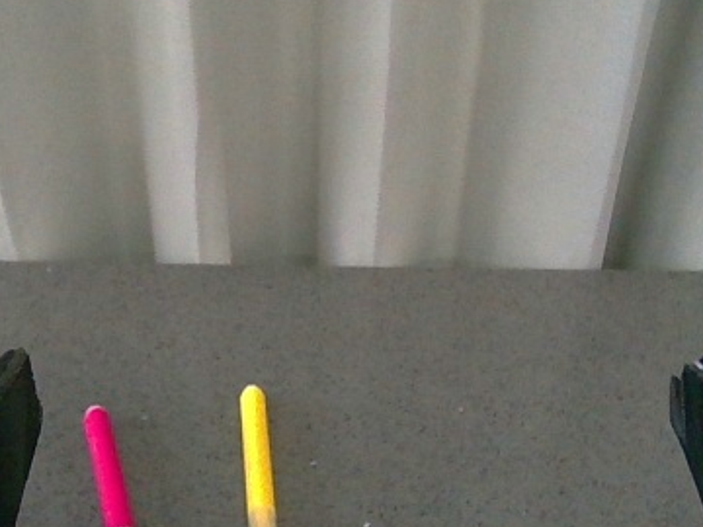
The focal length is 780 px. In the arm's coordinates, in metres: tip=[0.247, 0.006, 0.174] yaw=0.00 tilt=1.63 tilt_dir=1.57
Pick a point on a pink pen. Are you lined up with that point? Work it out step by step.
Pink pen: pixel (112, 500)
Spot straight below the gripper: below the image
Offset right in the image ~ -0.107 m
Offset up in the image ~ 0.223 m
Image right, in the arm's axes = (cos(yaw), sin(yaw)) = (cos(0.00), sin(0.00)) = (1.000, 0.000)
Image up, in the arm's axes = (-sin(yaw), cos(yaw)) = (0.000, 1.000)
Move = offset right * image right + offset up * image up = -0.107 * (1.000, 0.000) + 0.223 * (0.000, 1.000) = (-0.107, 0.223) m
Target = tip + move = (0.247, 0.006) + (-0.107, 0.223) = (0.140, 0.229) m
Distance to move = sqrt((-0.107)**2 + 0.223**2) = 0.247 m
Lined up (within 0.02 m)? 0.247 >= 0.02, so no
